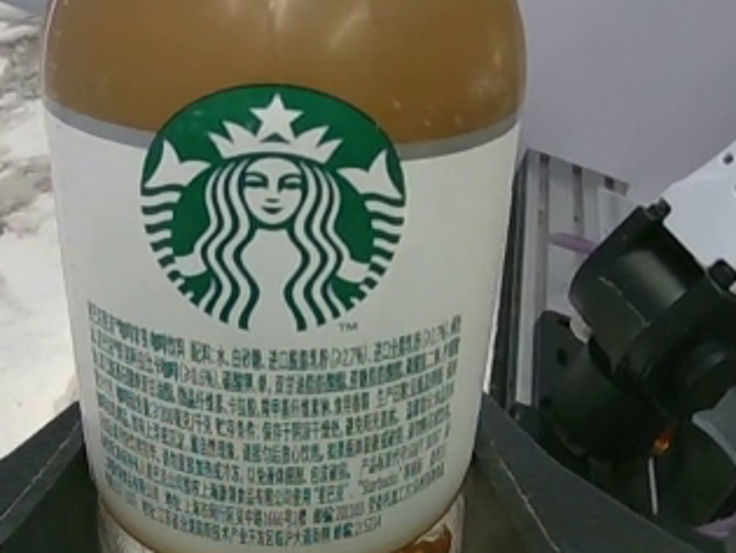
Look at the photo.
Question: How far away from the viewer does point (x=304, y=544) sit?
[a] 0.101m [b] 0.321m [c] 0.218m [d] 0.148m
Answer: [a]

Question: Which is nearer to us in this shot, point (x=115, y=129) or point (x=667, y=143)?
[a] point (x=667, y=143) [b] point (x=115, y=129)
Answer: [b]

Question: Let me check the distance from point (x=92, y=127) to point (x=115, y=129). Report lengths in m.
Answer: 0.003m

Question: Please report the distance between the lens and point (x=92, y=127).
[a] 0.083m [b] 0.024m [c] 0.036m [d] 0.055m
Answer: [a]

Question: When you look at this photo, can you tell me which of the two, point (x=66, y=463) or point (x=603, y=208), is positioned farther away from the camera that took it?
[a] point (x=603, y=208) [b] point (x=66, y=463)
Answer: [a]

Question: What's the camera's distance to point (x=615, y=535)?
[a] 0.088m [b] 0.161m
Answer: [a]

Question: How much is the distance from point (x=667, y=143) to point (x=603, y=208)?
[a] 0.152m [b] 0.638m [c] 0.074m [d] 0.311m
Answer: [c]

